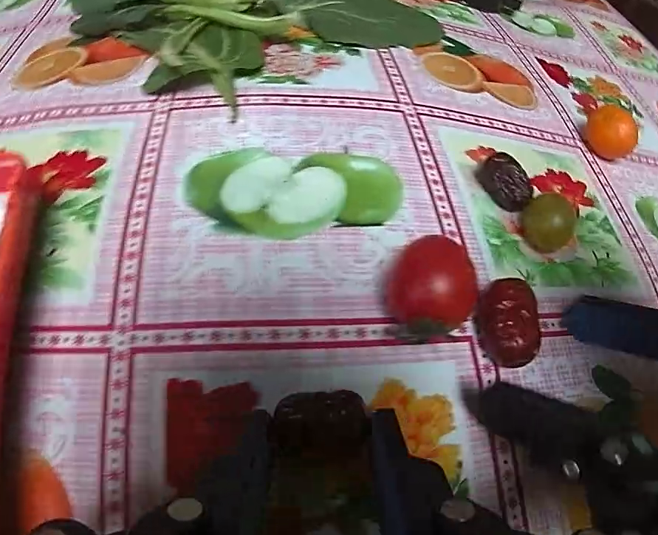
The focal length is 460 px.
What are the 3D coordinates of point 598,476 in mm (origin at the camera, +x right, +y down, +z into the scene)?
(65, 48, 85)

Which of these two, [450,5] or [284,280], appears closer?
[284,280]

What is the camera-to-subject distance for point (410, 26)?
0.28 m

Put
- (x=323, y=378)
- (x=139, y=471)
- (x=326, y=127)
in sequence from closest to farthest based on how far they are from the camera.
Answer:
(x=139, y=471), (x=323, y=378), (x=326, y=127)

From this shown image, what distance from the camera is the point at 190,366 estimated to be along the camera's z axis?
0.431 feet

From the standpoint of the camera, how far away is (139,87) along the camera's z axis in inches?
8.06

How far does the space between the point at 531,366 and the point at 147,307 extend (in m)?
0.14

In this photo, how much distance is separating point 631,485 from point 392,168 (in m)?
0.15

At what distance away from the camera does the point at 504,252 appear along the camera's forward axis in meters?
0.18

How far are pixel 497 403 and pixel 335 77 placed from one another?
0.18 meters

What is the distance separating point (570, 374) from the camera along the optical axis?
15.2cm

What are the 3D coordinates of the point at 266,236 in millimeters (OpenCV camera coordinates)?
(-22, -11, 162)

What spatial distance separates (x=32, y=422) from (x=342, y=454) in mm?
95

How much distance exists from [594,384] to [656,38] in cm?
148.7

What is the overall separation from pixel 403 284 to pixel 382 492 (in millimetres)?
65

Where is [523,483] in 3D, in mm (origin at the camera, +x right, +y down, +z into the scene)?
(65, 69, 127)

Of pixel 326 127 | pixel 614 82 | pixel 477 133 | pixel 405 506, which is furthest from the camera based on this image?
pixel 614 82

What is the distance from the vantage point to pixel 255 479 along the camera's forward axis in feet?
0.29

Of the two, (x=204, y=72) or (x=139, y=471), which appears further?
(x=204, y=72)

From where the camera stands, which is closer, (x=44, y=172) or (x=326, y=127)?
(x=44, y=172)

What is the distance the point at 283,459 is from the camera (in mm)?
120

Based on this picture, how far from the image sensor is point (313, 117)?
0.673 feet

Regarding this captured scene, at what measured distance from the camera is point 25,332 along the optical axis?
5.00 inches
